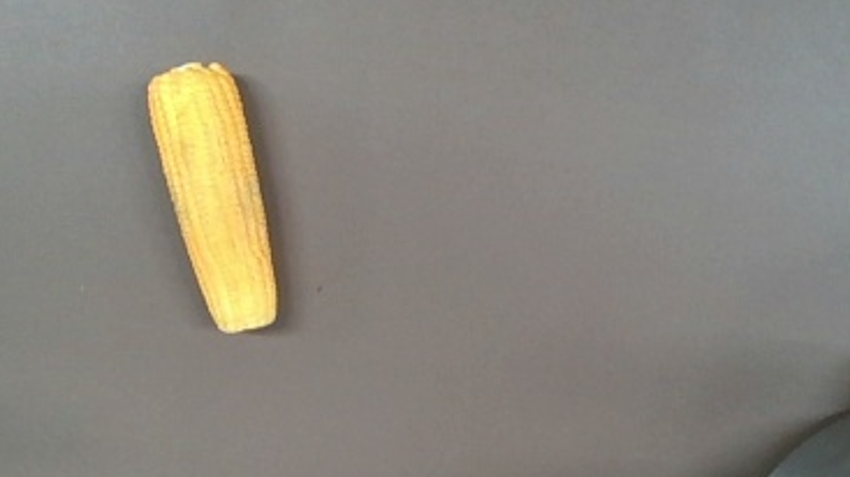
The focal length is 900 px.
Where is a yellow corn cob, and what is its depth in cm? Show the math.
Position in the image: (195, 107)
Edge pixels: (184, 65), (250, 328)
Apparent size = √((250 - 184)² + (328 - 65)²) = 271 px
Real size ≈ 15.2 cm
Depth = focal length · real size / apparent size = 900 · 15.2 / 271 = 50.5 cm
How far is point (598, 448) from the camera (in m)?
0.579
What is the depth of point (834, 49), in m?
0.526
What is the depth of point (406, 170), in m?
0.542
